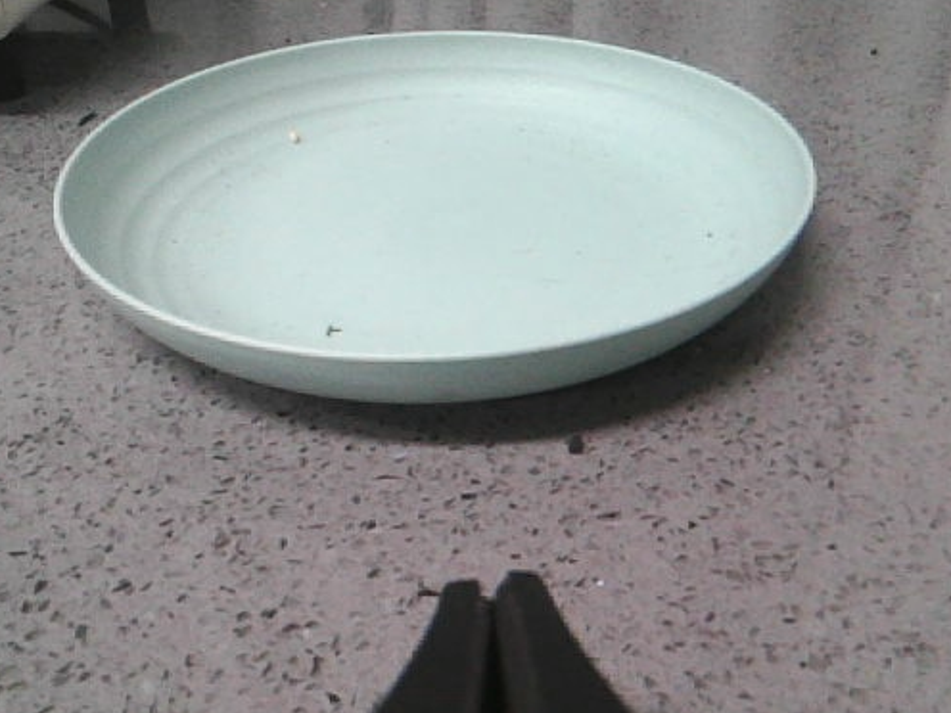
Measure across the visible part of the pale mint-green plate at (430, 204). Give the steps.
Real size ≈ 18.3 cm
Edge pixels: (54, 218), (810, 218)
Apparent size = 810 - 54 = 756 px
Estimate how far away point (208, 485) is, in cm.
19.5
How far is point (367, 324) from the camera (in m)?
0.236
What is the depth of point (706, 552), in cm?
18.0
